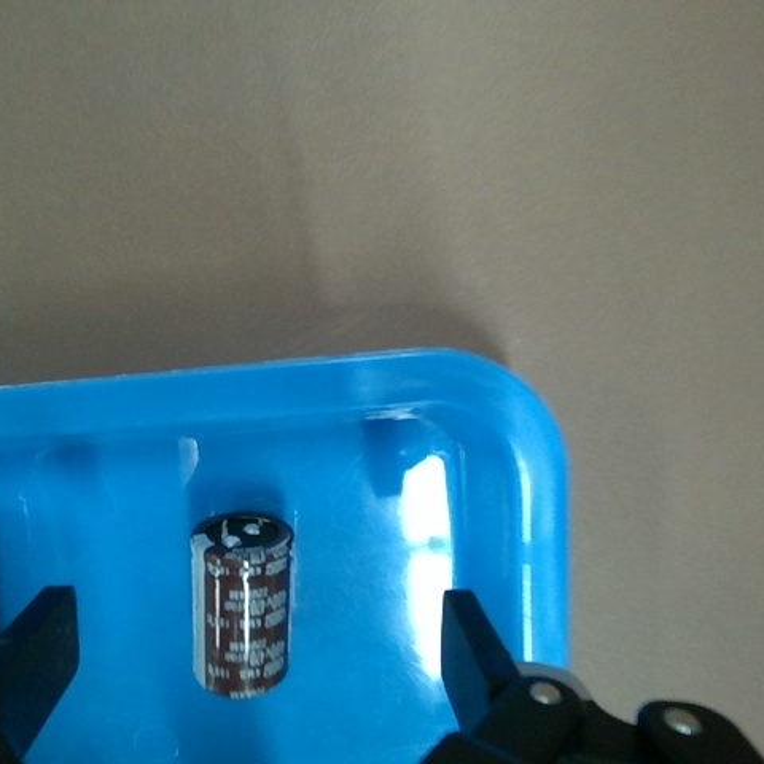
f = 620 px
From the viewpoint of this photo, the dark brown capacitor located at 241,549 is 170 mm away.
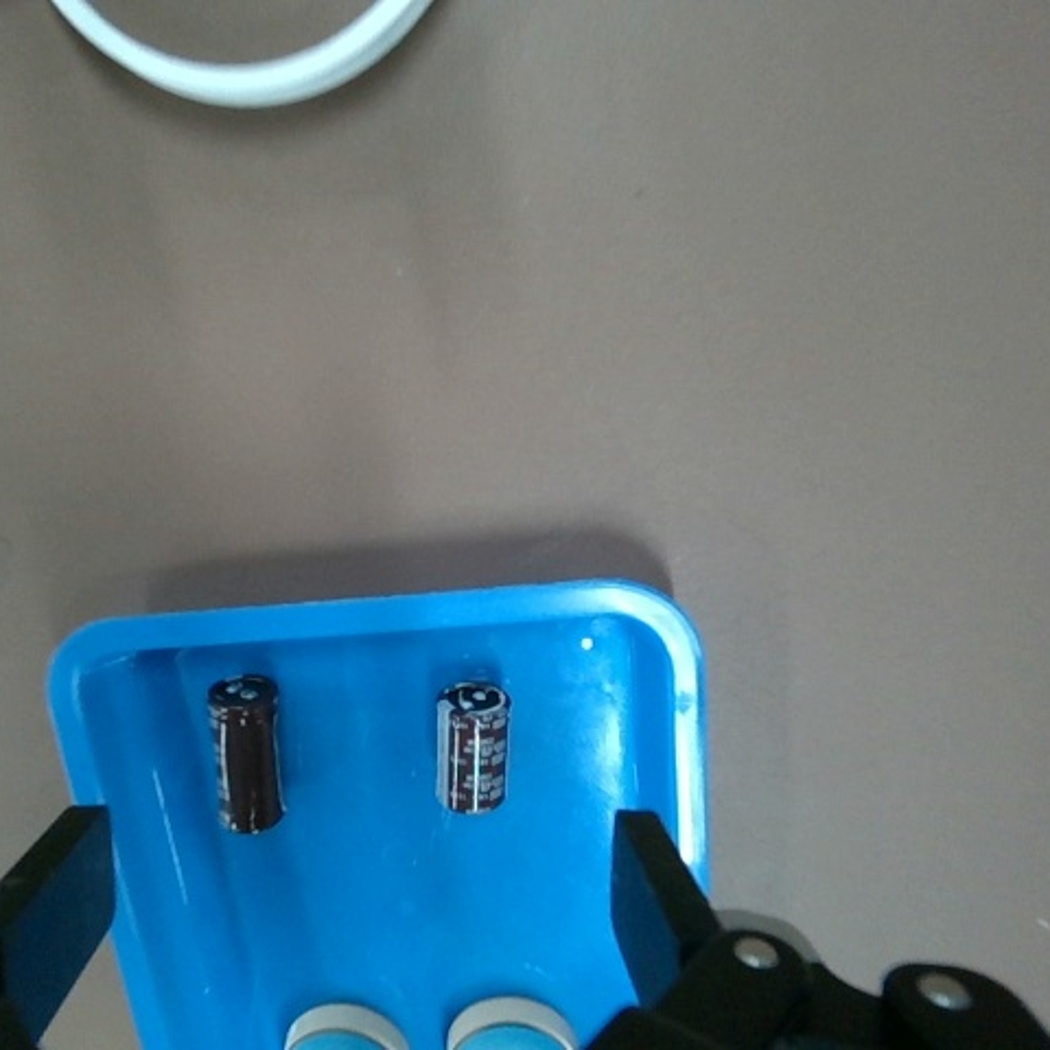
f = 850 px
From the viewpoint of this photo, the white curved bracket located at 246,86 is 280 mm away.
